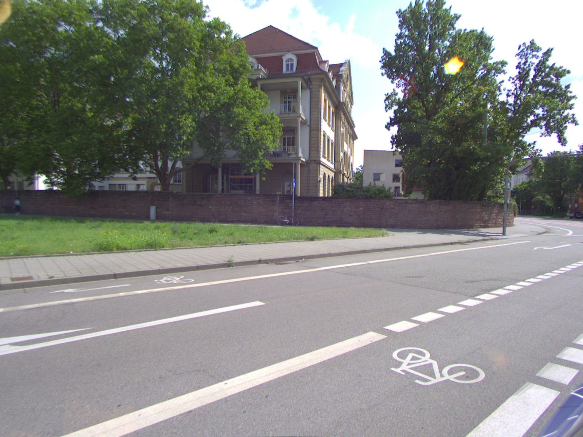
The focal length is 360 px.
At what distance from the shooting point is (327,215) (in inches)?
1085

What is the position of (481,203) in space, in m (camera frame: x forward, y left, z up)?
(31.60, -16.63, 1.28)

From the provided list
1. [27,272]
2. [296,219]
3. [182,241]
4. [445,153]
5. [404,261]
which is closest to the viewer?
[27,272]

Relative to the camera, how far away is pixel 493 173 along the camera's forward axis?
2940 cm

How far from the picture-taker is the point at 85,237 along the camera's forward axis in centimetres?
1316

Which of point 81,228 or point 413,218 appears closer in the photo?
point 81,228

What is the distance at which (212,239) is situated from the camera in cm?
1388

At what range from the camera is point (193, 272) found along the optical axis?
29.0 ft

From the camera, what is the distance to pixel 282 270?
30.7 feet

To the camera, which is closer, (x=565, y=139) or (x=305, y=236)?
(x=305, y=236)

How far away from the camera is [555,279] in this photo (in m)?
8.42

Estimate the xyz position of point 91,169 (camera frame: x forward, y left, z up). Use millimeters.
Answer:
(32689, 18080, 4316)

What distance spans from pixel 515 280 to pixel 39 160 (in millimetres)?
34773

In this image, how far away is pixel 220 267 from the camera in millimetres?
9768

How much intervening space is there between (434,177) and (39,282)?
29.0 meters

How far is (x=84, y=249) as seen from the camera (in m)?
10.4

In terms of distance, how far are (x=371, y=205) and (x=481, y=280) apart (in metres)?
19.8

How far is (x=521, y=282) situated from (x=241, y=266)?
6.78m

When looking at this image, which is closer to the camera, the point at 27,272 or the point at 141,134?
the point at 27,272

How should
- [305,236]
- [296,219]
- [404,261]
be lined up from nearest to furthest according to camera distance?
[404,261] → [305,236] → [296,219]

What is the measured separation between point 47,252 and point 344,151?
50.6 meters

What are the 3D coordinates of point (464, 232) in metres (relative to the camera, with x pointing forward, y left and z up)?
(25.35, -12.16, -0.94)

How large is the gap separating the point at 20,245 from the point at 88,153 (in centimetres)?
1769
